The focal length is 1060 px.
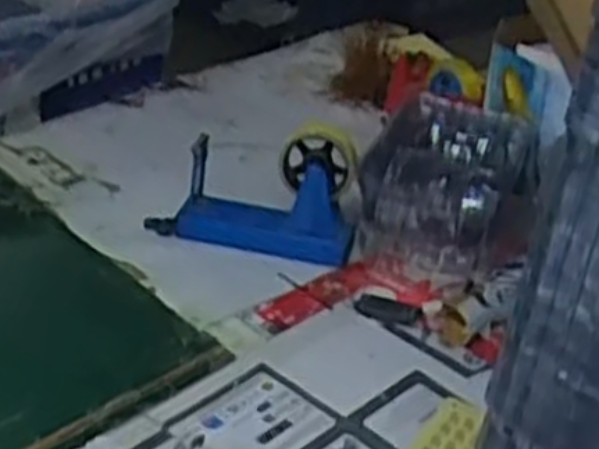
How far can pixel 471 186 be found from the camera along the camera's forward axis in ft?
3.746

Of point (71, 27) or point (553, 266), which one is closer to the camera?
point (553, 266)

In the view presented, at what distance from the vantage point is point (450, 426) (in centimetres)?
100.4

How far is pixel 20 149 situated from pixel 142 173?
16.6cm

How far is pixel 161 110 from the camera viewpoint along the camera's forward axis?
148.9 cm

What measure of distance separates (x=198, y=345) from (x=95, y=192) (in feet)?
1.030

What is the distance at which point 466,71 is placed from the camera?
148.4 cm

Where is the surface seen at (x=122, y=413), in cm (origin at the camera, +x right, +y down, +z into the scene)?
(-16.2, 17.3, 97.5)

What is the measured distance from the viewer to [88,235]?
1.209 metres

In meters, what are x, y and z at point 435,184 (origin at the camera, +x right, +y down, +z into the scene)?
(0.153, -0.046, 1.204)

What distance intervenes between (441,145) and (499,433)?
61.5cm

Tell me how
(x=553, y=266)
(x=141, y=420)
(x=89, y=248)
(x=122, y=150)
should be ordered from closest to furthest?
1. (x=553, y=266)
2. (x=141, y=420)
3. (x=89, y=248)
4. (x=122, y=150)

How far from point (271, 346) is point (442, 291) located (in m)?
0.231

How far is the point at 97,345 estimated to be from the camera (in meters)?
1.058

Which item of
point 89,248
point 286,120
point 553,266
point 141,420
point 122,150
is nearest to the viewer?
point 553,266

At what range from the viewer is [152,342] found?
3.491 feet

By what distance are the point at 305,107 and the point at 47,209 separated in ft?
1.527

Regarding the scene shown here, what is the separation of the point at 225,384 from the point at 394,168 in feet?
1.067

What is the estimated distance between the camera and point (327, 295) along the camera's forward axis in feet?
3.807

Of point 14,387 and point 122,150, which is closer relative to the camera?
point 14,387

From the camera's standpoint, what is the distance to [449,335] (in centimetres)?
110.6

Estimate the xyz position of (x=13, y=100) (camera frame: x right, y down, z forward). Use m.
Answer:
(-0.397, -0.172, 1.459)
